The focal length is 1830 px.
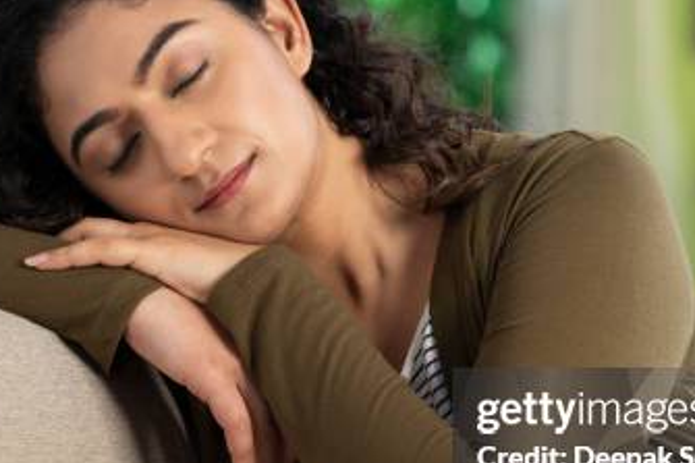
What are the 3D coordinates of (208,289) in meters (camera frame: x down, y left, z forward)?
(0.05, 0.11, 1.50)

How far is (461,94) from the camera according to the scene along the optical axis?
5705mm

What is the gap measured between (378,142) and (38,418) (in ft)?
1.43

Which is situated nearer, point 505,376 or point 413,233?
point 505,376

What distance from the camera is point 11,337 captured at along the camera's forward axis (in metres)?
1.48

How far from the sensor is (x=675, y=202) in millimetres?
5734

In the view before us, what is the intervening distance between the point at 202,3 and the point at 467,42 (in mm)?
4188

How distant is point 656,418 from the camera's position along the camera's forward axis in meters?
1.47

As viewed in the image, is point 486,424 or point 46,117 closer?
point 486,424

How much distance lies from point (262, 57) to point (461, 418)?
391 mm

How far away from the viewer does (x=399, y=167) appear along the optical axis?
66.1 inches

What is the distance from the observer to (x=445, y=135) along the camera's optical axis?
5.48 feet

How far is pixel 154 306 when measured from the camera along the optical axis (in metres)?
1.51

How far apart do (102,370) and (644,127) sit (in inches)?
168

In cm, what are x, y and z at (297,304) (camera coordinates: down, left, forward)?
(6, 4, 144)

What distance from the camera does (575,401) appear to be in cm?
138

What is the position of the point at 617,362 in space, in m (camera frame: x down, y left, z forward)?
(0.10, -0.21, 1.39)

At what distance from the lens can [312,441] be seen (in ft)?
4.57

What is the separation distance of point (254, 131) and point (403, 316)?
0.69 ft

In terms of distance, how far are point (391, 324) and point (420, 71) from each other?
325 millimetres
